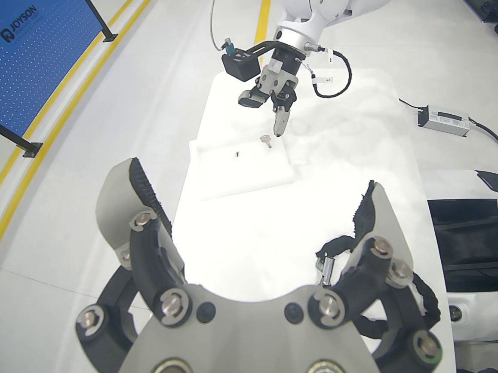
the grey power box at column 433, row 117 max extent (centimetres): 29
